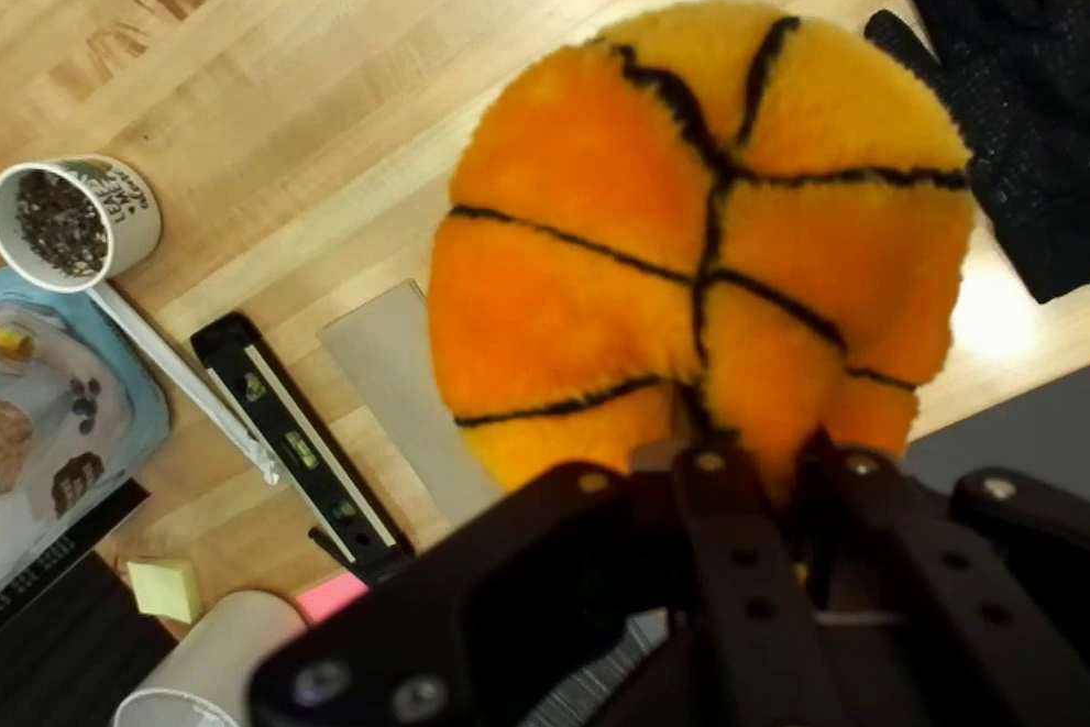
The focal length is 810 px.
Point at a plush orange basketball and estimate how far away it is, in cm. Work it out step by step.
Location: (700, 243)
Edges: (436, 240), (963, 255)
Span in the image = √((963 − 436)² + (255 − 240)²) = 527 px
Physical span ≈ 9.9 cm
Distance = focal length × physical span ÷ span in the image = 810 × 9.9 ÷ 527 = 15.2 cm
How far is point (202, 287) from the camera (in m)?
0.545
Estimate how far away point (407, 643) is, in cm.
8.7
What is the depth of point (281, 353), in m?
0.557
